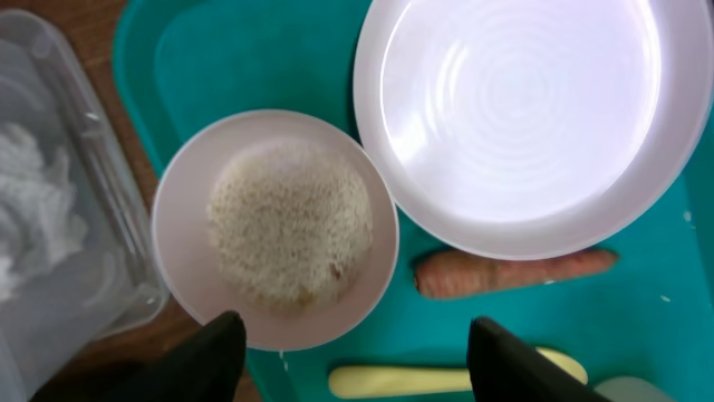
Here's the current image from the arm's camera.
Lining up the fingers on the pale yellow spoon means moving them 0.0 in right and 5.1 in down.
Along the tool axis, the pale yellow spoon sits beyond the tool tip by 3.3 in.
Measured from the fingertips, the bowl at (190,252) is 5.0 in away.
